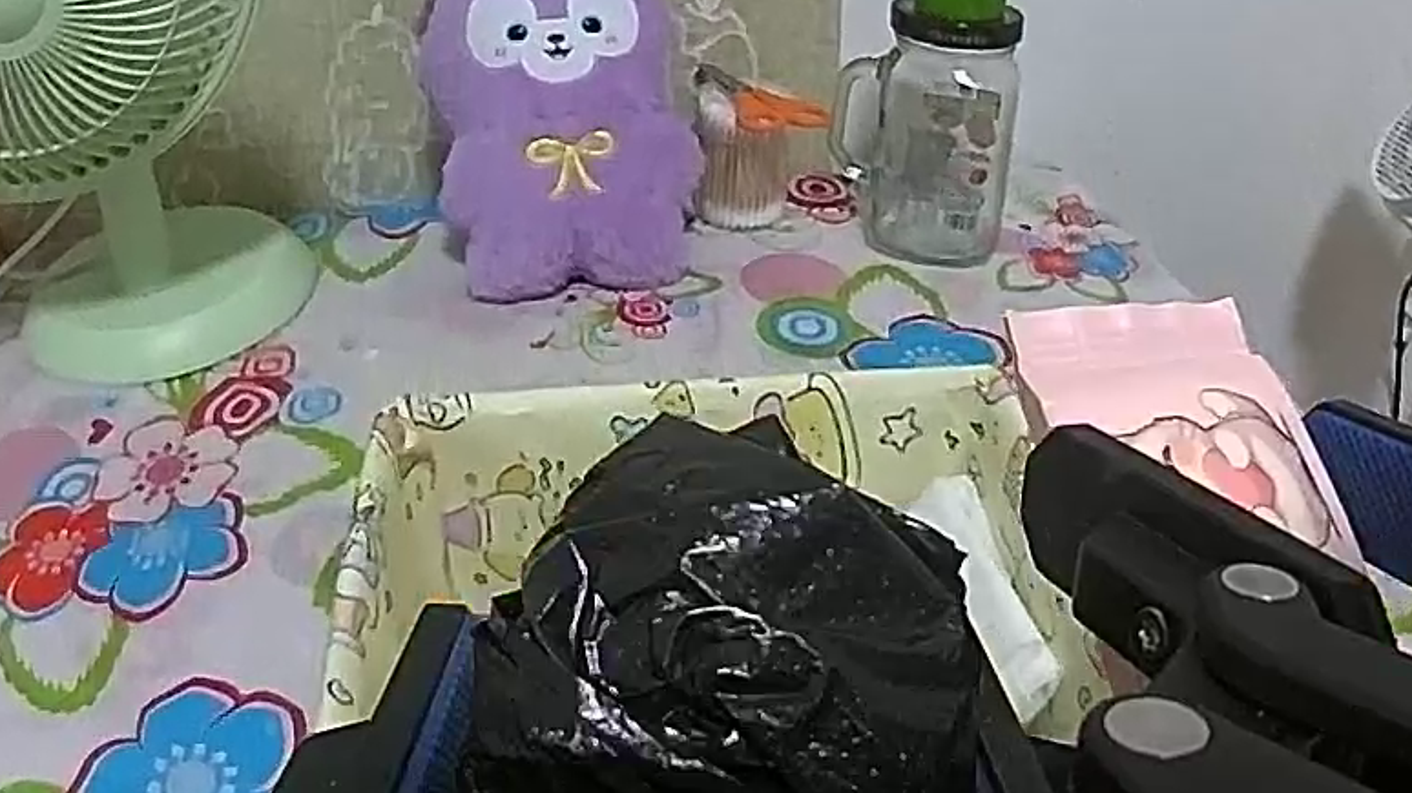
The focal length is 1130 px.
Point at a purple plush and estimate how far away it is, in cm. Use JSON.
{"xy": [570, 170], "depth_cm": 56.6}
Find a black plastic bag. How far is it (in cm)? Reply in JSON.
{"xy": [732, 664], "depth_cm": 8.4}
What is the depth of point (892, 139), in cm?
60.4
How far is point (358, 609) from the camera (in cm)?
26.4
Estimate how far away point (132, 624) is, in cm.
38.1
